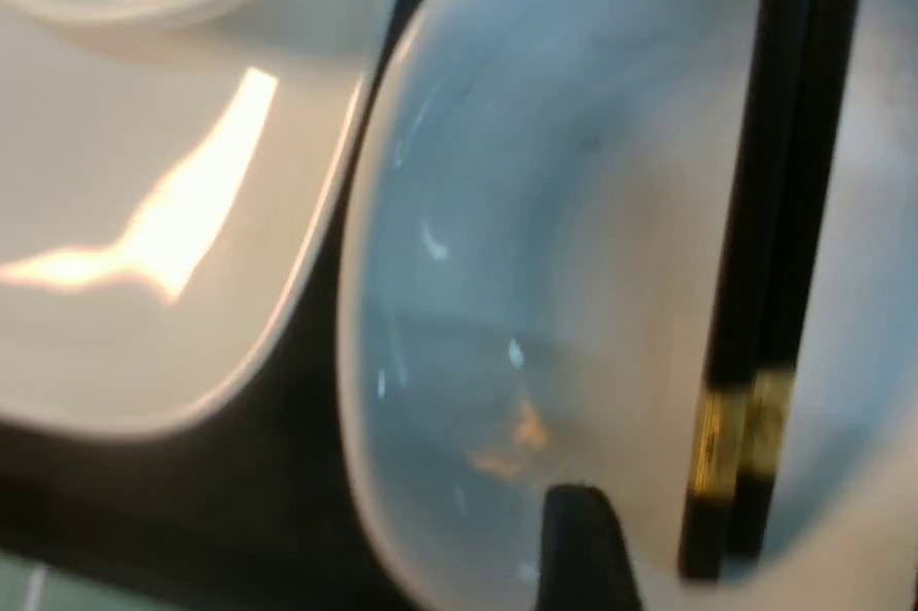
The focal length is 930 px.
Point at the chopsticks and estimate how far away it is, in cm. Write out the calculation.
Pixel: (780, 184)
Opposite edges: (723, 247), (814, 260)
Apparent span = sqrt((814 - 723)**2 + (260 - 247)**2) = 92 px
Real span ~ 1.4 cm
Distance from the camera = focal length * real span / apparent span = 930 * 1.4 / 92 = 14.2 cm
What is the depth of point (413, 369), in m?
0.16
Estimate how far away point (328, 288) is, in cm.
17.6
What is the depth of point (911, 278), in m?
0.16
